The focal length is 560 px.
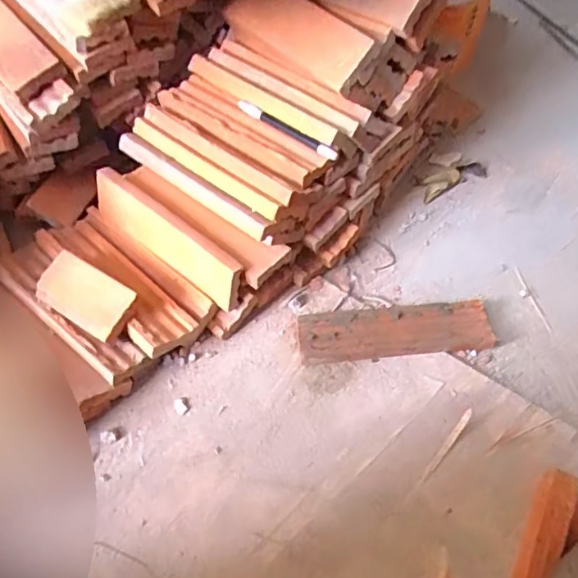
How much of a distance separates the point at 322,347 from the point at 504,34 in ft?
2.83

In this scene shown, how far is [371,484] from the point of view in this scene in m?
0.54

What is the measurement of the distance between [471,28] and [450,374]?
64.4 centimetres

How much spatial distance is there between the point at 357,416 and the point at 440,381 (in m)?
0.10

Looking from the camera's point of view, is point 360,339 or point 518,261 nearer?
point 360,339

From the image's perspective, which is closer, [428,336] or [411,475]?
[411,475]

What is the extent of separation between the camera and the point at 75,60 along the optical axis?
62.4 cm

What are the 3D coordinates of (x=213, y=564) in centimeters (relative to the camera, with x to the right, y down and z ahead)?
(-6.8, 24.8, 49.7)

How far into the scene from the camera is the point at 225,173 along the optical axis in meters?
0.64

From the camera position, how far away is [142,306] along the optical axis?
0.63 meters

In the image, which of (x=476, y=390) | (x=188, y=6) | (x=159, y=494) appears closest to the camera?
(x=159, y=494)

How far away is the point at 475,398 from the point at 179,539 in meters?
0.34

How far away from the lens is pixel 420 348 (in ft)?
2.08

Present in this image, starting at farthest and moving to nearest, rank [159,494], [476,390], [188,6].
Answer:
[188,6] → [476,390] → [159,494]

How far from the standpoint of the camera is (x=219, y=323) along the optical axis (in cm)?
63.8

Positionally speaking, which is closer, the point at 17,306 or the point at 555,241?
the point at 17,306

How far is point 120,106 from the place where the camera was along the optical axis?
69.2cm

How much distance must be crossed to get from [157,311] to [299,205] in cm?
19.3

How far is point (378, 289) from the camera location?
0.71 m

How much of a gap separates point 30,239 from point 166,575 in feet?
1.42

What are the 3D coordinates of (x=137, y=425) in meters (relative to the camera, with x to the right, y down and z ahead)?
(-0.158, 0.142, 0.580)

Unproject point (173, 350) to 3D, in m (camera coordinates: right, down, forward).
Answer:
(-0.128, 0.068, 0.622)

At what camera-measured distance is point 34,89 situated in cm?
61.7
